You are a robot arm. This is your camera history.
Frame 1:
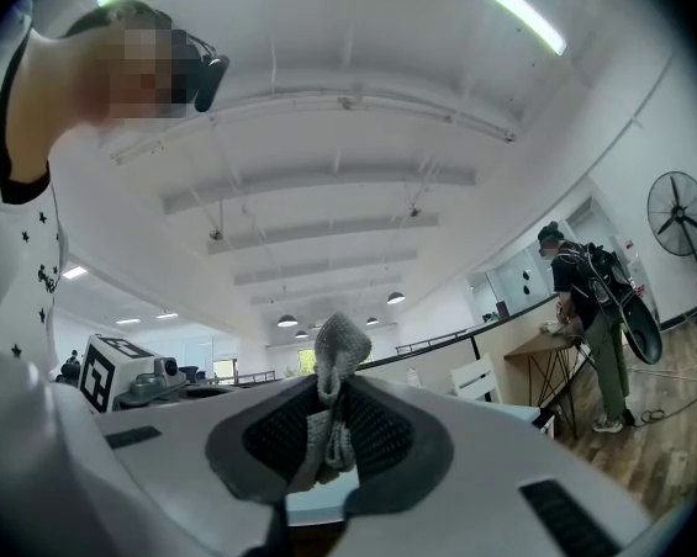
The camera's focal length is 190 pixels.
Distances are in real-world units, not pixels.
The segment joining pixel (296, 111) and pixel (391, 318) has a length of 6.3 m.
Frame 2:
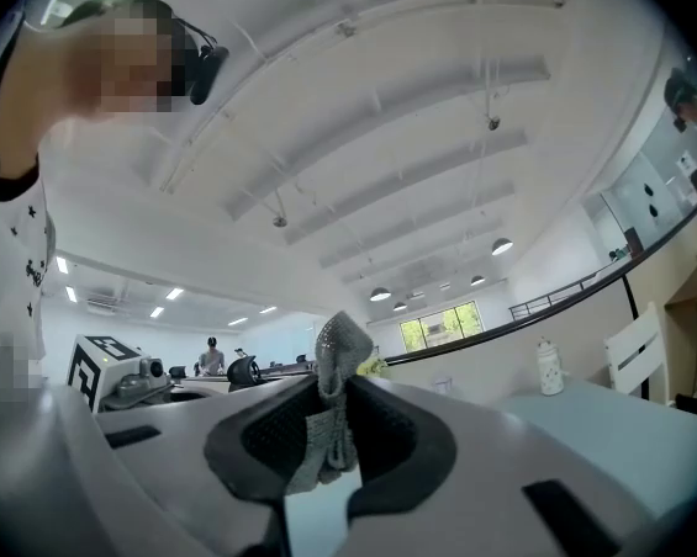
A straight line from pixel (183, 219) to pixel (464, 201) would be 5.6 m long.
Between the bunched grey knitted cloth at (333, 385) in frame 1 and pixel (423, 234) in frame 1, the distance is 5.4 m.
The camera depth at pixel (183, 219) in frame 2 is 2.1 m.
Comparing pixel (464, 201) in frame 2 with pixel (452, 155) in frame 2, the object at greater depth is pixel (464, 201) in frame 2.
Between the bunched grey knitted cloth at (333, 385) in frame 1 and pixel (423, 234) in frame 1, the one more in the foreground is the bunched grey knitted cloth at (333, 385) in frame 1.
